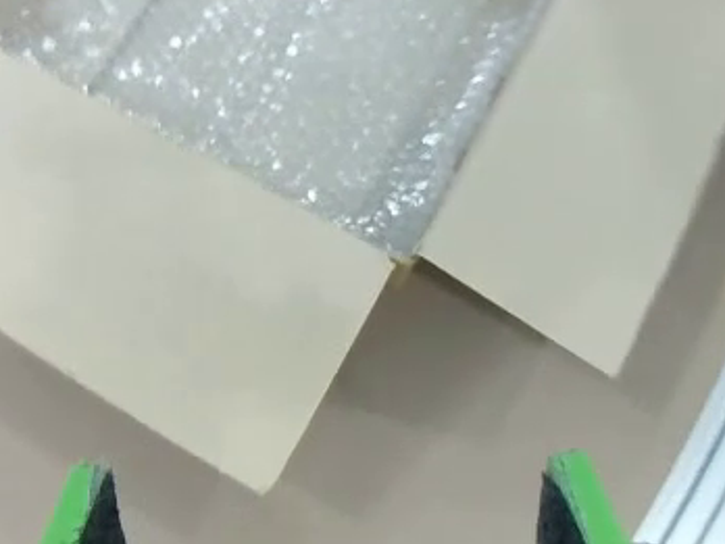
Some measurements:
Pixel (x=628, y=151) — depth? 14.0 in.
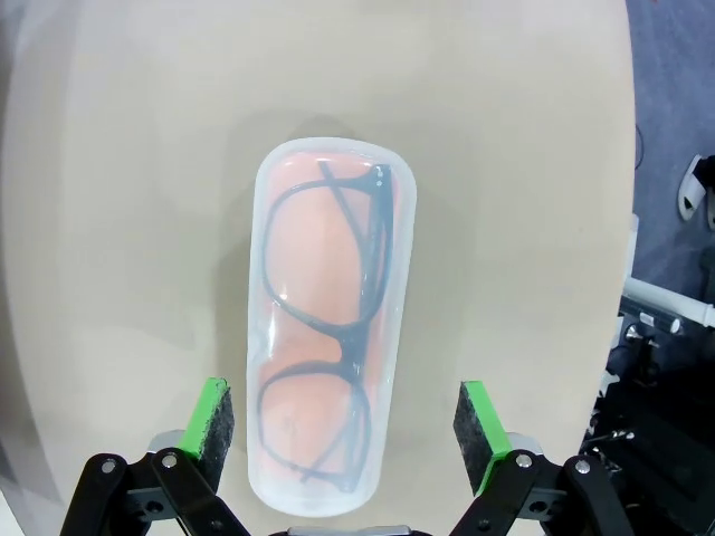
Pixel (x=47, y=469) — depth? 7.0 in.
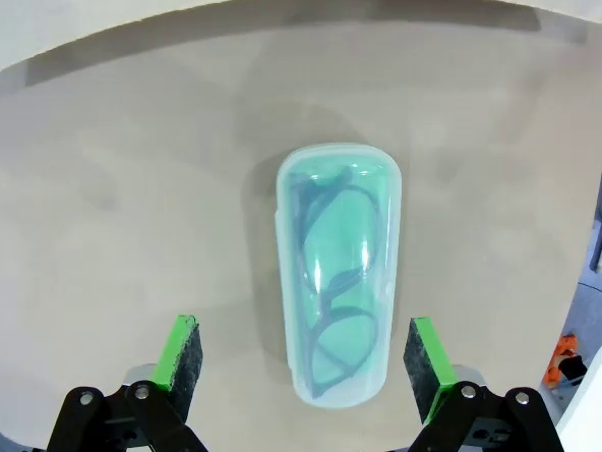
Pixel (x=410, y=116) — depth? 7.2 in.
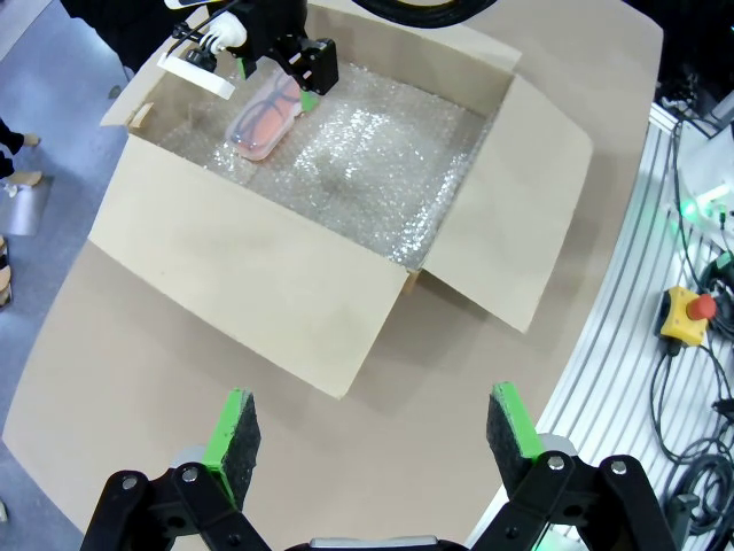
Pixel (x=499, y=178) — depth? 14.4 in.
